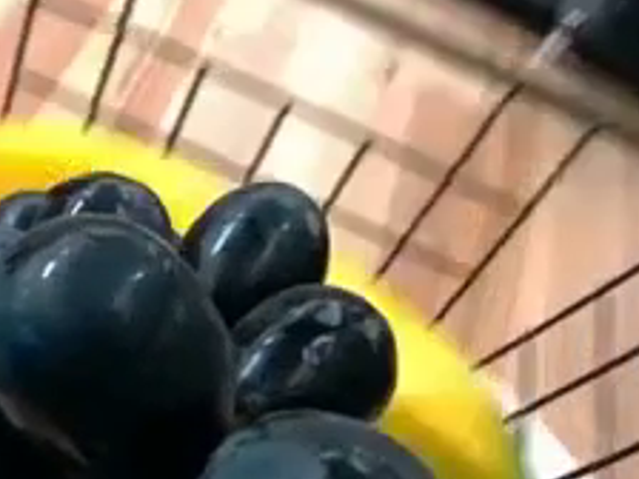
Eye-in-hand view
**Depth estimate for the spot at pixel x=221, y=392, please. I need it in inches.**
3.5 inches.

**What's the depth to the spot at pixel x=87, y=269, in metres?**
0.081 metres.

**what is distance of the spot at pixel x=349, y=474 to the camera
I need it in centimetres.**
6.5 centimetres.

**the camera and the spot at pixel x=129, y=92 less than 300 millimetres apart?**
No.

